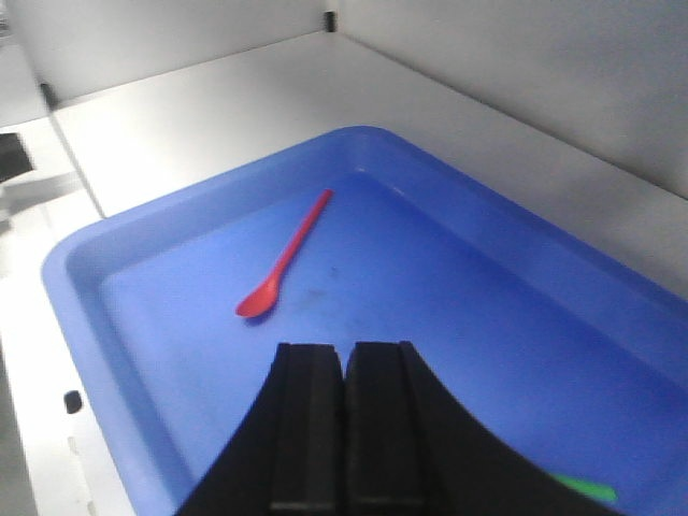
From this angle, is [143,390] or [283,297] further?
[283,297]

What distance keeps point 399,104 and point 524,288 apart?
0.28m

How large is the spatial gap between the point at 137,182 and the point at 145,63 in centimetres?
21.0

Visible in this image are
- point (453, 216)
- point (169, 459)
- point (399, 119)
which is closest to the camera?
point (169, 459)

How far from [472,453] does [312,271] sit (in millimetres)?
272

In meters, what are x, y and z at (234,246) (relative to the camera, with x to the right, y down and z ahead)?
(-0.075, 0.004, 0.365)

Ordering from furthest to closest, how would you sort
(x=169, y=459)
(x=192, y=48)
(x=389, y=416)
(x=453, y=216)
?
(x=192, y=48), (x=453, y=216), (x=169, y=459), (x=389, y=416)

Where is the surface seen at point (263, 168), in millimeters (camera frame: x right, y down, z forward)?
(-57, -52, 383)

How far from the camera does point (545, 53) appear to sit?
45.0 cm

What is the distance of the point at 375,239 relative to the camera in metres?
0.37

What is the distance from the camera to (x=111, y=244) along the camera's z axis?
33.8 cm

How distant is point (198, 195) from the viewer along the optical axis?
1.185 ft

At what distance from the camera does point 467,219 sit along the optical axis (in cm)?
35.5

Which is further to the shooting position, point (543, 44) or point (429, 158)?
point (543, 44)

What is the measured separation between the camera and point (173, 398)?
10.75 inches

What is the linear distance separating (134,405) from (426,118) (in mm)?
380

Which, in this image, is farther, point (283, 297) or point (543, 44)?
point (543, 44)

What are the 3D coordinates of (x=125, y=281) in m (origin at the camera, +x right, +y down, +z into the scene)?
(-0.140, 0.026, 0.342)

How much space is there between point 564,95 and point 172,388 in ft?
1.25

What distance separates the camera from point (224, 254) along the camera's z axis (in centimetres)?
35.9

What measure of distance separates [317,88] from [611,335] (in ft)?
1.33

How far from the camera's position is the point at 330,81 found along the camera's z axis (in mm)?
596

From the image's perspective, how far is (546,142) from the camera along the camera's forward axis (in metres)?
0.47
